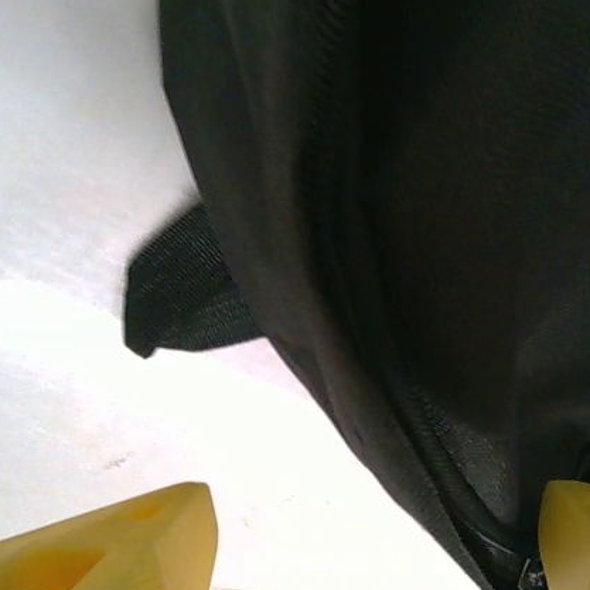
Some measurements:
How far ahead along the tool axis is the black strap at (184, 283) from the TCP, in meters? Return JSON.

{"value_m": 0.094}

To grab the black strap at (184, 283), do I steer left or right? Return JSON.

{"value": "left"}

